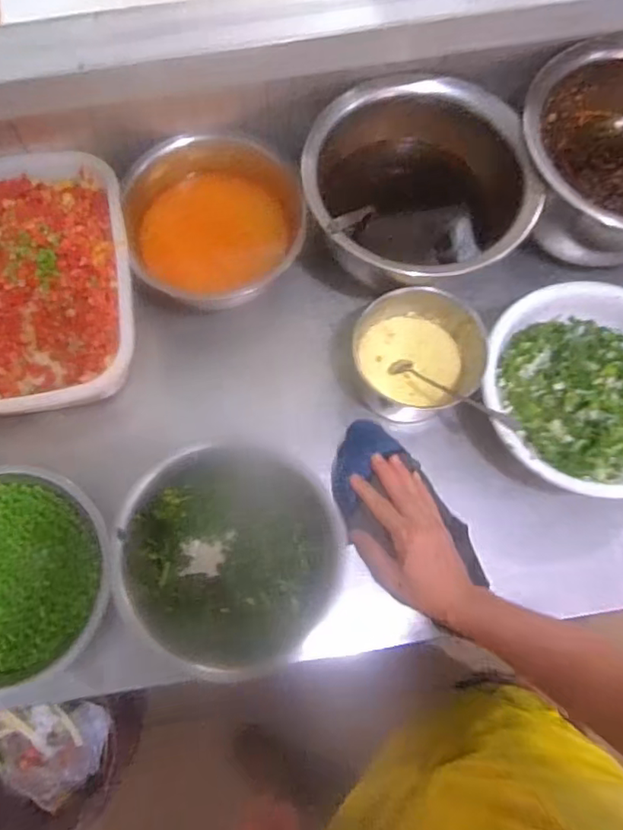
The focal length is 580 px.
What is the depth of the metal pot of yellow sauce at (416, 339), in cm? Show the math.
Edges: (418, 286), (418, 423)
Real size ≈ 16.8 cm
Apparent size = 423 - 286 = 137 px
Distance from the camera = focal length · real size / apparent size = 580 · 16.8 / 137 = 71.1 cm
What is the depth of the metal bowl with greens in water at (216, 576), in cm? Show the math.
Edges: (230, 444), (230, 679)
Real size ≈ 25.2 cm
Apparent size = 679 - 444 = 235 px
Distance from the camera = focal length · real size / apparent size = 580 · 25.2 / 235 = 62.2 cm
